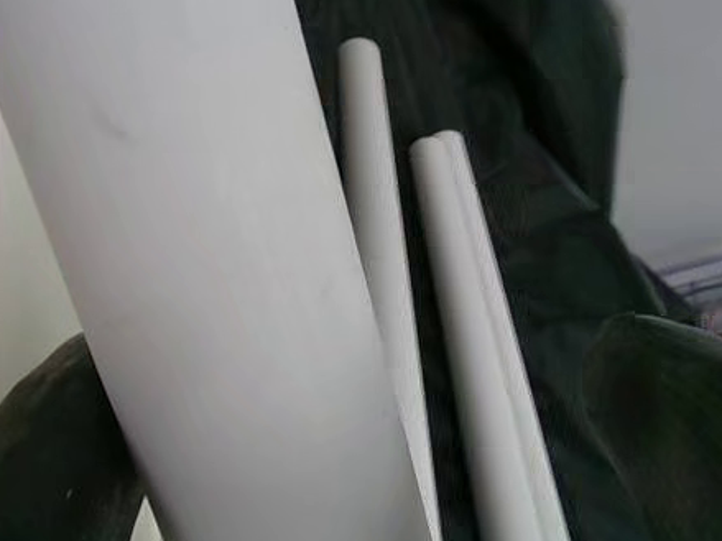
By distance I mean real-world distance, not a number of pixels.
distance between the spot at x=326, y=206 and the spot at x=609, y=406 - 4.9 cm
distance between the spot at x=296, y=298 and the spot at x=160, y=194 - 1.8 cm
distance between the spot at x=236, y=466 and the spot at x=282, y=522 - 0.9 cm
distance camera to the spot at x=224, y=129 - 6.8 cm
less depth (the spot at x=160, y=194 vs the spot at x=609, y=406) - the spot at x=160, y=194
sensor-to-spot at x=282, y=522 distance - 7.4 cm
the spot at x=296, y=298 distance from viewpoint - 7.2 cm
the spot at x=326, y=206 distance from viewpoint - 7.5 cm
